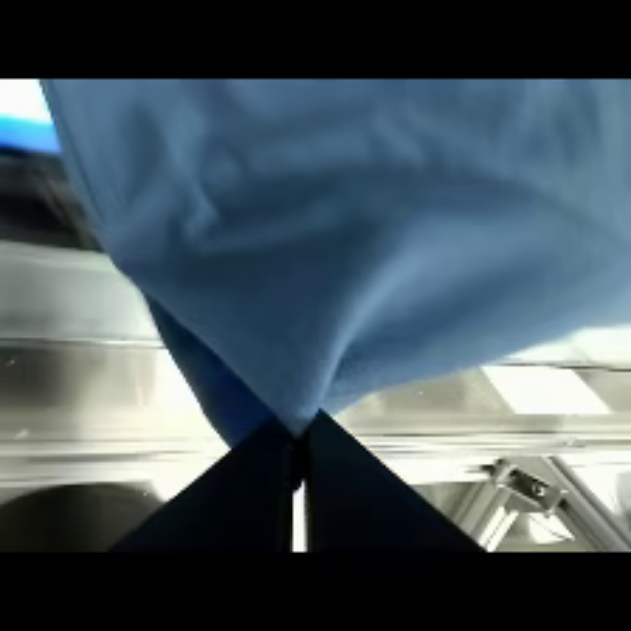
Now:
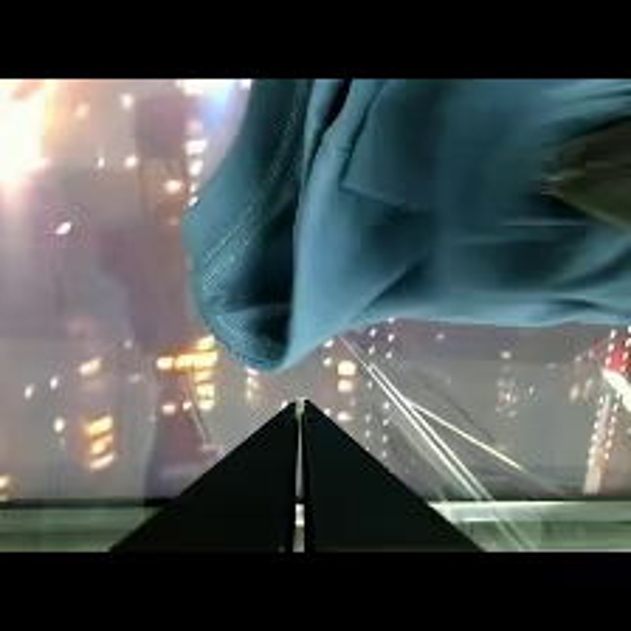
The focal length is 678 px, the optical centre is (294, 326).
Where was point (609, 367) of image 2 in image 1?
out of view
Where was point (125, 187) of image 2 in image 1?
out of view
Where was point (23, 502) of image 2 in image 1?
out of view
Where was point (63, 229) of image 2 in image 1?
out of view
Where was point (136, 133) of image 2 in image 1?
out of view
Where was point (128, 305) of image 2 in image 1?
out of view
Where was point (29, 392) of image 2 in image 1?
out of view
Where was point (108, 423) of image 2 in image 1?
out of view
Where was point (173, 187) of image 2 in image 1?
out of view
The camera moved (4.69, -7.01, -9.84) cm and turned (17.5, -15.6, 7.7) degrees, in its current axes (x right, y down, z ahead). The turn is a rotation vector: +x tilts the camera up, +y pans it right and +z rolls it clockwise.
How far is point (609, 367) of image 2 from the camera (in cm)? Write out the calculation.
Same point in image 1: out of view, so can't triangulate
Depth by eye ≈ 36.0 cm
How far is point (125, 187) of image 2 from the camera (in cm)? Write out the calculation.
Same point in image 1: out of view, so can't triangulate
Depth by eye ≈ 29.3 cm
